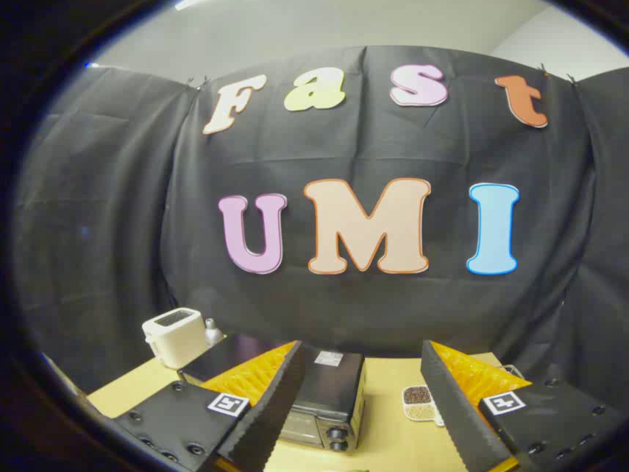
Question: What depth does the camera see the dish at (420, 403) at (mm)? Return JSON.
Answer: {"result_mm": 405}

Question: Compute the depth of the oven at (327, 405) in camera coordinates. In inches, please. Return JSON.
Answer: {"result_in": 11.0}

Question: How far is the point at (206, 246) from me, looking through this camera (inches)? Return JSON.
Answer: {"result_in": 33.9}

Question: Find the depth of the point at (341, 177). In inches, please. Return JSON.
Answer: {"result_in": 26.3}

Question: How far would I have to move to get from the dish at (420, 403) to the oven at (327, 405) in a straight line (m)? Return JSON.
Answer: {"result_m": 0.313}

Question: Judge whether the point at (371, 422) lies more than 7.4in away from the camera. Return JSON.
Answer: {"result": true}

